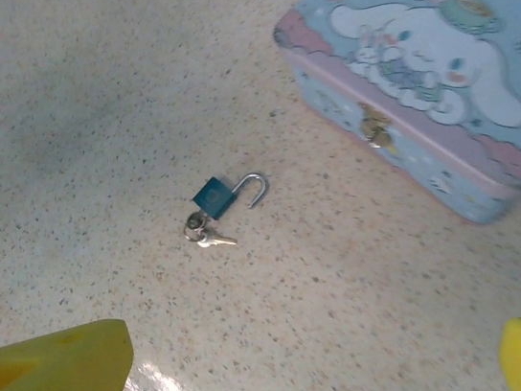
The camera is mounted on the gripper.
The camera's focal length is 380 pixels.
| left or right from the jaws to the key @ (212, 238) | left |
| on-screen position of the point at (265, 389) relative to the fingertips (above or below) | below |
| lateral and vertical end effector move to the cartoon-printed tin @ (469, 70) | 8 cm to the right / 5 cm up |
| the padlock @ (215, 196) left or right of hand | left |
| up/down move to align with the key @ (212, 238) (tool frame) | 8 cm down |
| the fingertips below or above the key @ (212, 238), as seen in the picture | below |
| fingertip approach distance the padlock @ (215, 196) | 18 cm |
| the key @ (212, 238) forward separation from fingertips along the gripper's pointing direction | 17 cm |
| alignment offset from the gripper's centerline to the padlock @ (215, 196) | 7 cm to the left / 5 cm down |
